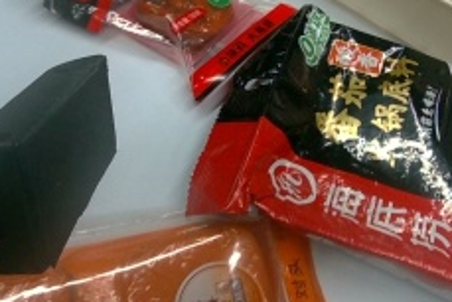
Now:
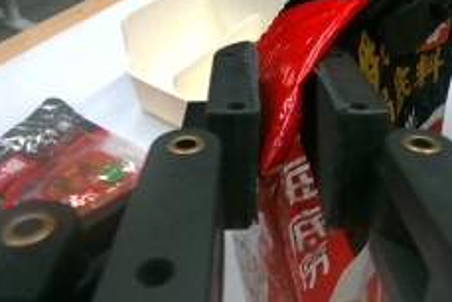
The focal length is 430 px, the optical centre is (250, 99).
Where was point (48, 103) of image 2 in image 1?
out of view
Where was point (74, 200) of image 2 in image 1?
[179, 19]
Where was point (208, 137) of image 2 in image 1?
on the gripper
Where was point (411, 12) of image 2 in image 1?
moved
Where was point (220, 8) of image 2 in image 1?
out of view
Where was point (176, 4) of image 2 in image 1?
out of view
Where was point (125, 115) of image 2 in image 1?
out of view
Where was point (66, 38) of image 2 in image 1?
out of view
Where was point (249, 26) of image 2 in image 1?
out of view
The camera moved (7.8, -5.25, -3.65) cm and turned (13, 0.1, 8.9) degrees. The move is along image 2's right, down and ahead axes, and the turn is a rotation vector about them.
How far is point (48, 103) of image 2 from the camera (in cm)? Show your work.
Match in image 1: out of view, so can't triangulate
Estimated depth: about 38.3 cm
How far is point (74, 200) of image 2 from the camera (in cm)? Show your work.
Match in image 1: (179, 19)
Lens distortion: small
Without the rotation = (179, 19) rotated by (-13, -0.1, -8.9) degrees = (175, 129)
Parallax in x = 175 - 74 = 101 px
Pixels from centre = 175 - 250 = -75 px
Depth = (focal length * move right - pixels from centre * move ahead) / parallax = (430 * 7.8 - (-75) * (-3.65)) / 101 = (3354 - 273.75) / 101 = 3080.25 / 101 = 30.5 cm
